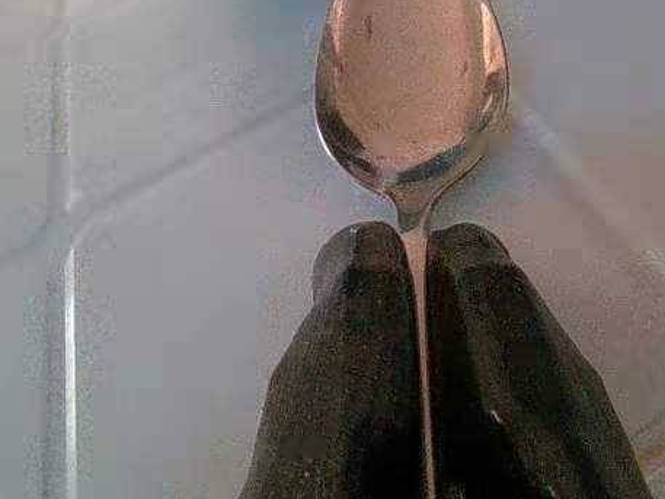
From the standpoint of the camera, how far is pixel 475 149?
0.380 ft

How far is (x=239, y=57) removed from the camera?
0.167 meters

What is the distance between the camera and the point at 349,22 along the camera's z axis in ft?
0.400

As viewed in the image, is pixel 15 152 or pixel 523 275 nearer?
pixel 523 275

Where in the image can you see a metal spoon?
(413, 50)

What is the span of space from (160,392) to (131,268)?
0.031 meters

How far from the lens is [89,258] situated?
132mm

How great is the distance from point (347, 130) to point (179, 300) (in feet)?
0.156

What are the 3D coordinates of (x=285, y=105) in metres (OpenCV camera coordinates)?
(-0.012, -0.037, 0.148)

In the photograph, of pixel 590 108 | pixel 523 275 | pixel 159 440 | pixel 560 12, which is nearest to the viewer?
pixel 523 275

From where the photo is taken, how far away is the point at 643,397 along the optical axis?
89 millimetres

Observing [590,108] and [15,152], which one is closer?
[590,108]

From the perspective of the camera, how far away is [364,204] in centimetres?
12.2

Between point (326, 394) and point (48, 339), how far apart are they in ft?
0.269

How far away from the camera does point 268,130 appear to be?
0.472 feet

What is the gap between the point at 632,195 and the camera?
10.9 centimetres

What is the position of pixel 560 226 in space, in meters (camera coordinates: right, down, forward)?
(0.043, -0.004, 0.109)

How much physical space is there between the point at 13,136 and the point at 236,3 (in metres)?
0.079
